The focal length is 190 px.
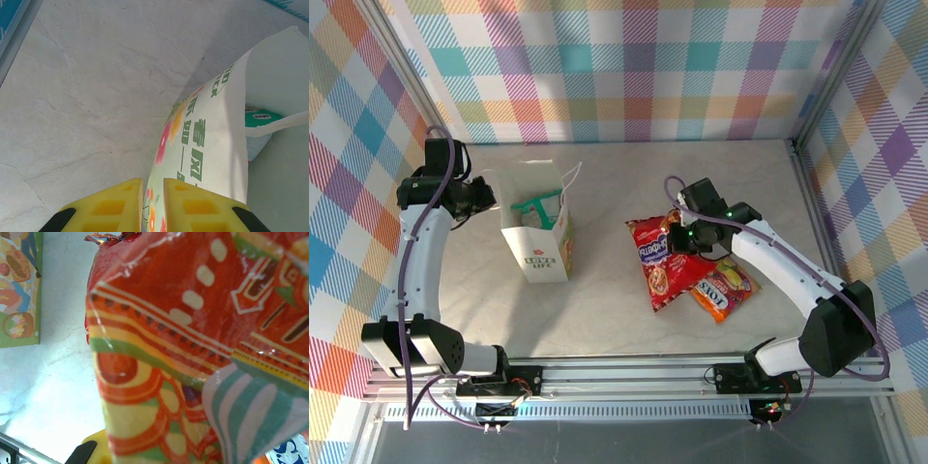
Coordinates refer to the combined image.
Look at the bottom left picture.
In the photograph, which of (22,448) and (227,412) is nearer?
(227,412)

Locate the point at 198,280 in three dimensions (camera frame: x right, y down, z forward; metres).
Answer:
(0.016, -0.024, 0.066)

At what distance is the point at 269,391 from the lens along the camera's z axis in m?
0.064

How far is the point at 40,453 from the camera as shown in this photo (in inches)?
13.60

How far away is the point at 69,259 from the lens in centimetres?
27.9

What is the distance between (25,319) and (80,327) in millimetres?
84

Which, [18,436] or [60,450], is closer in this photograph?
[60,450]

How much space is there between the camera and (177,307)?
0.217 ft

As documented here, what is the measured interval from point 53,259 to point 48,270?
19 mm

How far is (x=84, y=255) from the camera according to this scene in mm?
269

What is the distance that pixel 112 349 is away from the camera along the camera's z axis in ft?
0.187

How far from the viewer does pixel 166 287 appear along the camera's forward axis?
0.065 metres

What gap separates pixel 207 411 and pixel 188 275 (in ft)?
0.153

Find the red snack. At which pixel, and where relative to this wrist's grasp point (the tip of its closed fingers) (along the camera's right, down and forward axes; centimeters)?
(193, 343), offset (1.3, -3.7, -2.5)

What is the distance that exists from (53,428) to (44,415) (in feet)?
0.092

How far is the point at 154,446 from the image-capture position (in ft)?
0.170

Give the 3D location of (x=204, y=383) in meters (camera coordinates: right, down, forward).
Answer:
(0.018, 0.012, 0.065)

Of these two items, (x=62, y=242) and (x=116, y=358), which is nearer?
(x=116, y=358)
